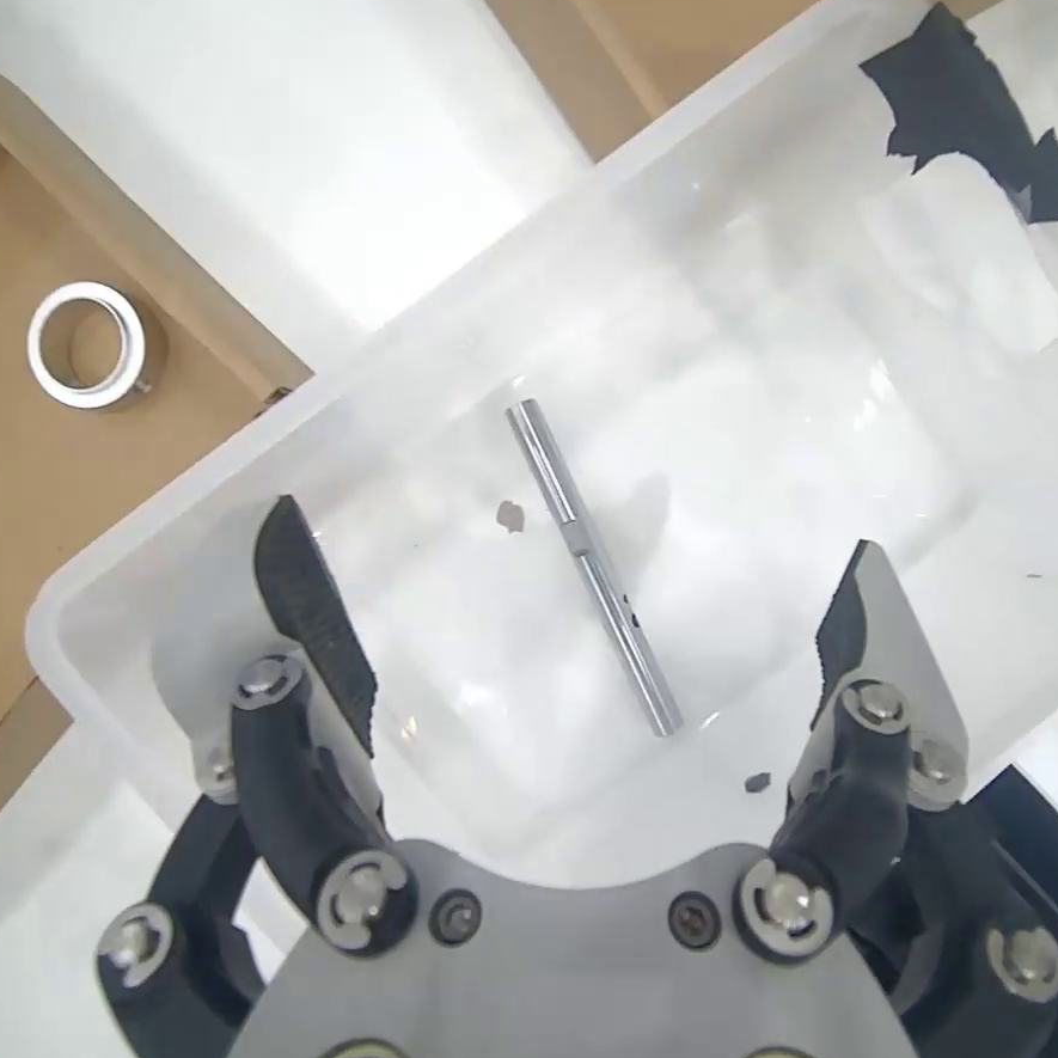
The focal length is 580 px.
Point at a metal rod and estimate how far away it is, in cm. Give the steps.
Location: (592, 569)
Opposite edges: (517, 401), (671, 734)
Apparent size = sqrt((671 - 517)**2 + (734 - 401)**2) = 367 px
Actual size ~ 15.8 cm
Distance from the camera = focal length * actual size / apparent size = 580 * 15.8 / 367 = 25.0 cm
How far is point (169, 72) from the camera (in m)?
0.23
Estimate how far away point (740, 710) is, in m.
0.25
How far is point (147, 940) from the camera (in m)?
0.07
